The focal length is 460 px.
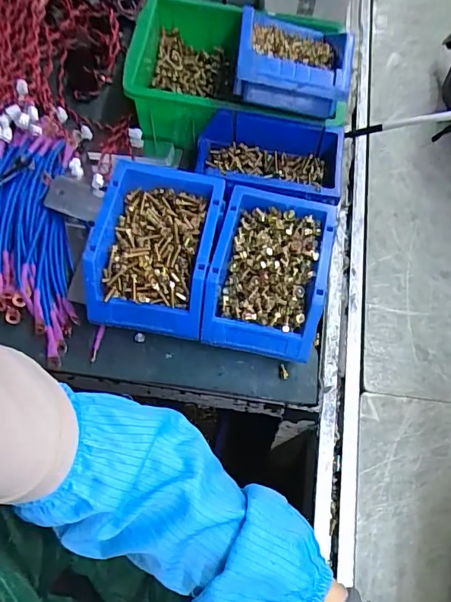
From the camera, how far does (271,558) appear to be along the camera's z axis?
279 mm

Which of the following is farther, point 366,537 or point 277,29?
point 277,29

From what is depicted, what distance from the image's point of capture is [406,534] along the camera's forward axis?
1.247 ft

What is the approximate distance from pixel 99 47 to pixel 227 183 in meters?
0.30

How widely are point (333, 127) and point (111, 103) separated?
293mm

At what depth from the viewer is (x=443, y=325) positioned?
49.8 centimetres

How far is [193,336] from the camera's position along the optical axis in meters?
0.44

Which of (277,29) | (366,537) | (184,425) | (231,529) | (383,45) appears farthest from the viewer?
(383,45)

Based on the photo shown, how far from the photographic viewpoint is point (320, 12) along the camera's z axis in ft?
2.12

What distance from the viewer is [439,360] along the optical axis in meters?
0.48

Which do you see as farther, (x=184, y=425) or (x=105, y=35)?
(x=105, y=35)

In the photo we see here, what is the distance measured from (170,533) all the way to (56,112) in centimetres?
49.6

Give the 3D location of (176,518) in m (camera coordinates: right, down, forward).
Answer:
(-0.033, 0.147, 0.291)

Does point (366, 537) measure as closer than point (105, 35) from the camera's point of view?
Yes

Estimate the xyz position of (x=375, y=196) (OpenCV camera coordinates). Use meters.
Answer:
(0.193, -0.128, 0.594)

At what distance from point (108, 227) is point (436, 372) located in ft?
1.21

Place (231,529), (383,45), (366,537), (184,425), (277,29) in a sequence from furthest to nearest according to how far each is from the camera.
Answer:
(383,45), (277,29), (366,537), (184,425), (231,529)

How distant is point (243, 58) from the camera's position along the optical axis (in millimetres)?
487

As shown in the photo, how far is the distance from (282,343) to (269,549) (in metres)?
0.19

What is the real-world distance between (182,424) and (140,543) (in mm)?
87

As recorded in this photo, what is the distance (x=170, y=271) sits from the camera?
443mm

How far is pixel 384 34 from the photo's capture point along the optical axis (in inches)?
30.33

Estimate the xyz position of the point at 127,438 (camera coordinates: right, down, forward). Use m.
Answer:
(-0.063, 0.092, 0.295)
